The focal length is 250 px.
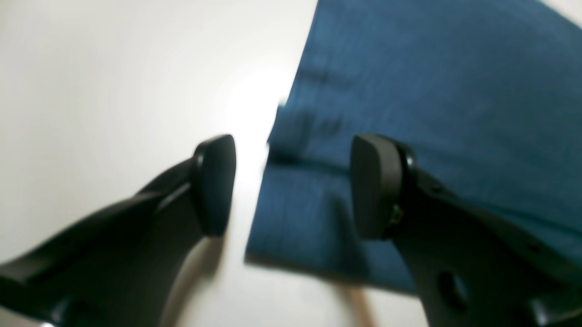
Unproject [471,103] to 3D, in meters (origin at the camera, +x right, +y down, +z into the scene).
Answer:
(0.144, -0.051, 0.202)

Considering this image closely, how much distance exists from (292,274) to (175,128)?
11.4cm

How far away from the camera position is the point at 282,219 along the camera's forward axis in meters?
0.152

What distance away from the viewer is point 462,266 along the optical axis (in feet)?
0.202

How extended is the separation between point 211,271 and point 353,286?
0.276 feet

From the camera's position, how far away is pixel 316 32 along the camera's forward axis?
18.9cm

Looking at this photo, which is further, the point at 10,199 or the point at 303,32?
the point at 303,32

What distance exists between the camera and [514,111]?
0.668 ft

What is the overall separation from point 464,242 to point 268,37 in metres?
0.176

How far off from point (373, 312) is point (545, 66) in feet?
0.860

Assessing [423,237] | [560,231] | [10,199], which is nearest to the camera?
[423,237]

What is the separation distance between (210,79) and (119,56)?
0.060 metres

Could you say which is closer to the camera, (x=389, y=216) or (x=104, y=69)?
(x=389, y=216)

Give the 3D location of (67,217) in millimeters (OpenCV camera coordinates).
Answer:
(-122, 28, 130)

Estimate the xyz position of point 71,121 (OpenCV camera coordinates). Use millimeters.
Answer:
(-134, -27, 145)

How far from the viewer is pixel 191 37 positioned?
172 mm

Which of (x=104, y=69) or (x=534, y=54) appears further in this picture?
(x=534, y=54)

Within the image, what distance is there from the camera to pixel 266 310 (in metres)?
0.139

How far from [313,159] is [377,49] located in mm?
109

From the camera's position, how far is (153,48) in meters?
0.165

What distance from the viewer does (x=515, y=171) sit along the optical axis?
18.7 cm

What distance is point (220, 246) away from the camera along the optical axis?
0.144 m

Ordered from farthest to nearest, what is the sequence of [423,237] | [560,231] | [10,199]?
1. [560,231]
2. [10,199]
3. [423,237]
